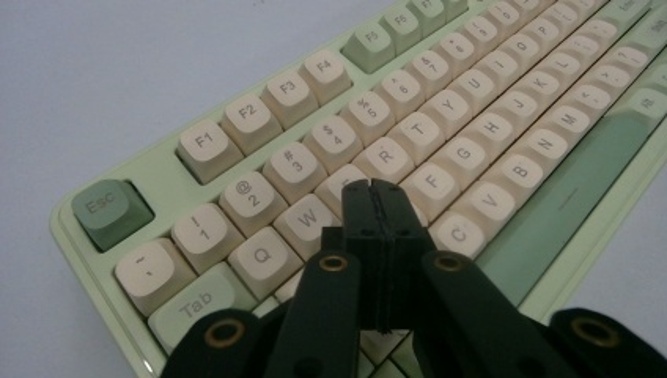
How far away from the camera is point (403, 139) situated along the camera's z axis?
0.430 ft

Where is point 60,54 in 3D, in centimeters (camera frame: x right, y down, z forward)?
(-16.0, -7.9, 19.9)

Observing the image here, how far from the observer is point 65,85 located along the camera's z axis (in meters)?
0.186

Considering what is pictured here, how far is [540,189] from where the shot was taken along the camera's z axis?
0.128 meters

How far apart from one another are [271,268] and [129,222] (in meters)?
0.049

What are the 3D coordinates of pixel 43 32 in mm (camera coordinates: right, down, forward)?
(-179, -97, 209)

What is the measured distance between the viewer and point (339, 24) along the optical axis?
0.709ft

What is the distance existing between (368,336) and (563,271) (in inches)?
2.82

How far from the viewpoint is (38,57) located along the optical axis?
0.198 m

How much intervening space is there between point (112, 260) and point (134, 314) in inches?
0.76

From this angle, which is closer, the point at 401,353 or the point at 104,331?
the point at 401,353

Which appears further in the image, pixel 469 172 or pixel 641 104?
pixel 641 104

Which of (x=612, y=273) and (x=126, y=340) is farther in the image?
(x=612, y=273)

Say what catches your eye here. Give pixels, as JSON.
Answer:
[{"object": "keys", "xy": [339, 185]}]

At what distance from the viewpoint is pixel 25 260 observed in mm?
137

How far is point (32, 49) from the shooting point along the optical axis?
0.200 meters

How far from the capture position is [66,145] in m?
0.166
